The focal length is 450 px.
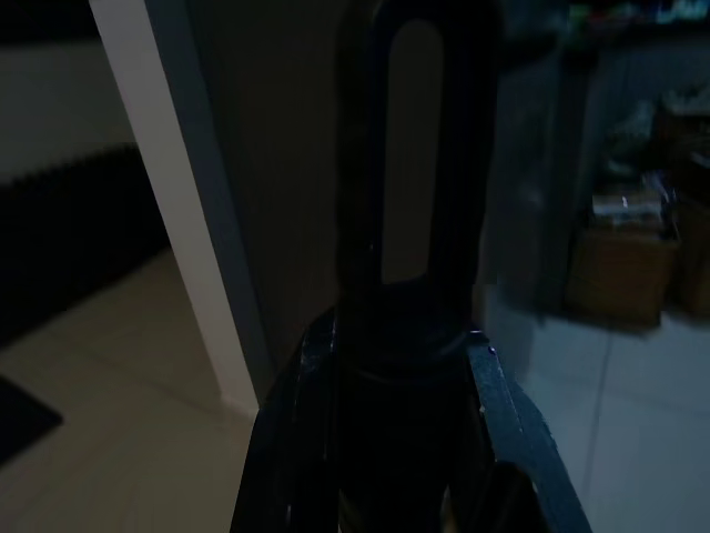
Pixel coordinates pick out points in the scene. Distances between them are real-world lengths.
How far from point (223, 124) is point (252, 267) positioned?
0.29 metres

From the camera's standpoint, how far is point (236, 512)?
0.07 m

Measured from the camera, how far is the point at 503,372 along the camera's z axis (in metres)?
0.07

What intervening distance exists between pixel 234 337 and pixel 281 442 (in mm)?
971

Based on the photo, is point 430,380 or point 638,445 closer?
point 430,380

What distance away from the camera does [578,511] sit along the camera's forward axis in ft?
0.21

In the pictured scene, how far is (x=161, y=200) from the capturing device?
35.58 inches

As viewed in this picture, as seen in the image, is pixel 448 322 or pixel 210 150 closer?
pixel 448 322

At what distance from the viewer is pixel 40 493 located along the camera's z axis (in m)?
0.89

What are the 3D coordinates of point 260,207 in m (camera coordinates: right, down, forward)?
(-0.187, -0.118, 0.873)

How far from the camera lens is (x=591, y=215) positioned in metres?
1.31

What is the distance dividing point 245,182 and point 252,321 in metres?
0.32

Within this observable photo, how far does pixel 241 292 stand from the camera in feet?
3.15

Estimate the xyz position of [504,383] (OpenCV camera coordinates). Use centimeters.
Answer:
(2.4, 1.9, 7.1)

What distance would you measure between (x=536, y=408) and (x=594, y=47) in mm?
1121

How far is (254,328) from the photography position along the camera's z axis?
1.01m

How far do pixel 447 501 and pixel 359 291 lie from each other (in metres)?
0.04

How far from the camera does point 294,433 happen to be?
68 millimetres

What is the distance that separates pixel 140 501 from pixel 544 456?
1008 millimetres

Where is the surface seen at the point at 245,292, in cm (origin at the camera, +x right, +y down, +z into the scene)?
(-23.9, 5.5, 96.8)

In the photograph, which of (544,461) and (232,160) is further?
(232,160)
